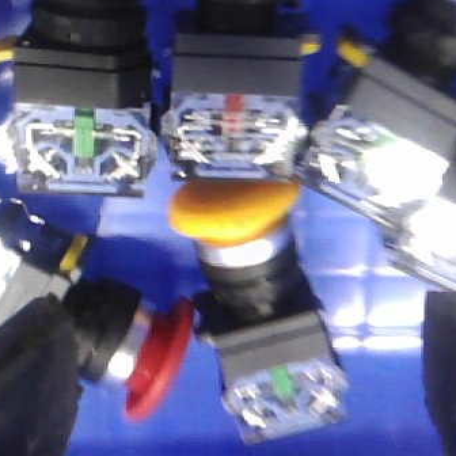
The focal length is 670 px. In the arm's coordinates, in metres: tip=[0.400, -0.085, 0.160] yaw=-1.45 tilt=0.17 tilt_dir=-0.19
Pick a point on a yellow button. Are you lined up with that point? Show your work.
Yellow button: pixel (232, 208)
Going straight down, the gripper lands at: (226, 268)
Gap right in the picture ≈ 0.000 m
Gap up in the picture ≈ 0.018 m
Picture right, in the arm's axes = (cos(yaw), sin(yaw)) = (cos(-1.45), sin(-1.45)) = (0.121, -0.993)
Picture up, in the arm's axes = (-sin(yaw), cos(yaw)) = (0.993, 0.121)
Move = gap right × picture right + gap up × picture up = 0.000 × (0.121, -0.993) + 0.018 × (0.993, 0.121) = (0.018, 0.002) m
New position = tip + move = (0.400, -0.085) + (0.018, 0.002) = (0.418, -0.083) m
Length of the move = √(0.018² + 0.002²) = 0.018 m
Lined up (within 0.02 m)? 0.018 < 0.02, so yes
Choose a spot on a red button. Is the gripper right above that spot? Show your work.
Red button: pixel (160, 360)
Going straight down, the gripper lands at: (226, 268)
Gap right in the picture ≈ -0.017 m
Gap up in the picture ≈ -0.027 m
Picture right, in the arm's axes = (cos(yaw), sin(yaw)) = (cos(-1.45), sin(-1.45)) = (0.121, -0.993)
Picture up, in the arm's axes = (-sin(yaw), cos(yaw)) = (0.993, 0.121)
Move = gap right × picture right + gap up × picture up = -0.017 × (0.121, -0.993) + (-0.027) × (0.993, 0.121) = (-0.029, 0.014) m
New position = tip + move = (0.400, -0.085) + (-0.029, 0.014) = (0.371, -0.071) m
Length of the move = √((-0.029)² + 0.014²) = 0.032 m
Lined up (within 0.02 m)? 0.032 ≥ 0.02, so no
